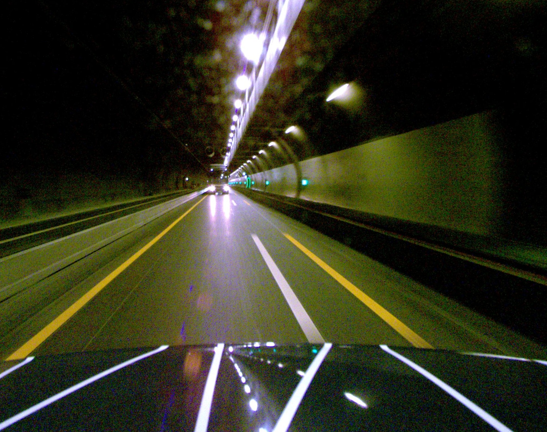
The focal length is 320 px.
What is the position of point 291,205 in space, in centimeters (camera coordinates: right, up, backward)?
(94, 68, -2026)

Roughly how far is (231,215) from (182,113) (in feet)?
53.1

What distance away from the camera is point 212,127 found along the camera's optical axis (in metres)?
35.9

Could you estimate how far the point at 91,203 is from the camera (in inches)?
882

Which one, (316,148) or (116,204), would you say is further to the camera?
(116,204)

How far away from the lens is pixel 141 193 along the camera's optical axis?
122 feet

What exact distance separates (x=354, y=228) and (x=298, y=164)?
16.2 meters

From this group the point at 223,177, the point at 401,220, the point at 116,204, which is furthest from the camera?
the point at 223,177

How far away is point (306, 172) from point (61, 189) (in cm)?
1731

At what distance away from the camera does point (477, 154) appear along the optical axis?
28.7ft

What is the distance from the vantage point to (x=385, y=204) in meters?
13.3

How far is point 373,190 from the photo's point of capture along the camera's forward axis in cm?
1440

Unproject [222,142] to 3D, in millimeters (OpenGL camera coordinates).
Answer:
(-8390, 11828, -49562)

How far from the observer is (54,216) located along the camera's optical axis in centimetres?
1608

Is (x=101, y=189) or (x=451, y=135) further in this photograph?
(x=101, y=189)

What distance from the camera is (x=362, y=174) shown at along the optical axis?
15443mm

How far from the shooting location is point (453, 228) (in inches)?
380

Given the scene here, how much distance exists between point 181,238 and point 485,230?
7812 millimetres

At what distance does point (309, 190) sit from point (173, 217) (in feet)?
39.4

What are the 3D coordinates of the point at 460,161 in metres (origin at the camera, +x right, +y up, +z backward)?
(4.90, 1.50, -9.36)

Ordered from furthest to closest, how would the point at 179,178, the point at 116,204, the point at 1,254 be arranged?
the point at 179,178 > the point at 116,204 > the point at 1,254

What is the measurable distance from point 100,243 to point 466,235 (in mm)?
9267
